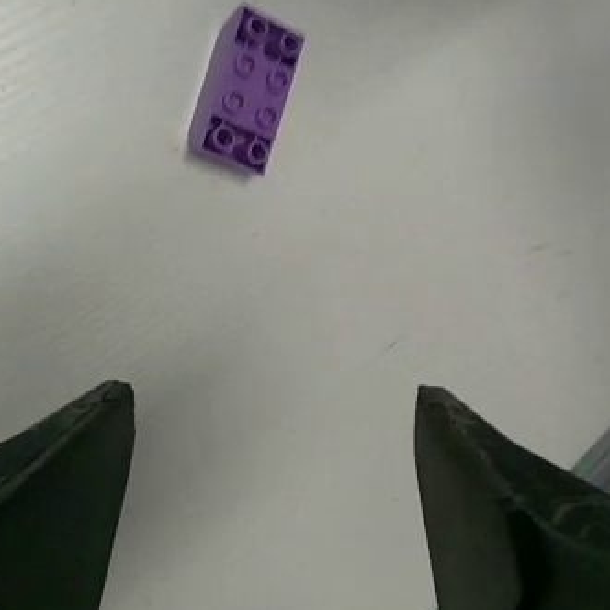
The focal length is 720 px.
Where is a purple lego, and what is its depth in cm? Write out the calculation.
Position in the image: (259, 50)
Edge pixels: (224, 160), (268, 16)
Size in the image = √((268 - 224)² + (160 - 16)²) = 151 px
Physical size ≈ 6.2 cm
Distance from the camera = focal length × physical size / size in the image = 720 × 6.2 / 151 = 29.6 cm
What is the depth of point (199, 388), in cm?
32.7
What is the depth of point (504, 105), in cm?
39.4
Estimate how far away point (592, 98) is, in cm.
42.8
